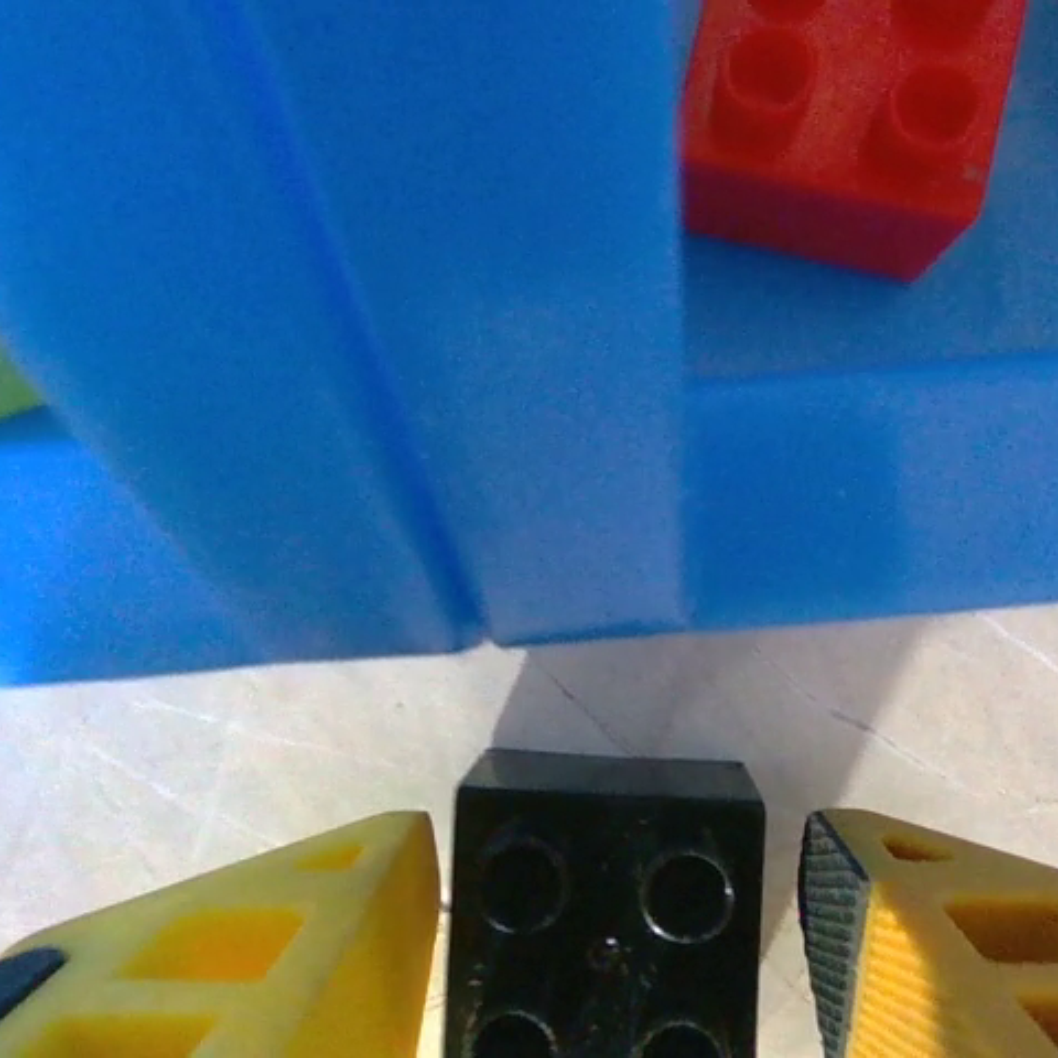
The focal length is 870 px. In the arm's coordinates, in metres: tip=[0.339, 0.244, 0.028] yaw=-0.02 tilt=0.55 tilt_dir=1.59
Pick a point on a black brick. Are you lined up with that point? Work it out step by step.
Black brick: pixel (609, 924)
Where the gripper would land: (622, 858)
Offset right in the picture ≈ -0.001 m
Offset up in the picture ≈ -0.004 m
Picture right, in the arm's axes = (cos(yaw), sin(yaw)) = (cos(-0.02), sin(-0.02)) = (1.000, -0.020)
Picture up, in the arm's axes = (-sin(yaw), cos(yaw)) = (0.020, 1.000)
Move = offset right · picture right + offset up · picture up = -0.001 · (1.000, -0.020) + (-0.004) · (0.020, 1.000) = (-0.001, -0.004) m
Target = tip + move = (0.339, 0.244) + (-0.001, -0.004) = (0.338, 0.240) m
Length of the move = √((-0.001)² + (-0.004)²) = 0.004 m
Lined up (within 0.02 m)? 0.004 < 0.02, so yes
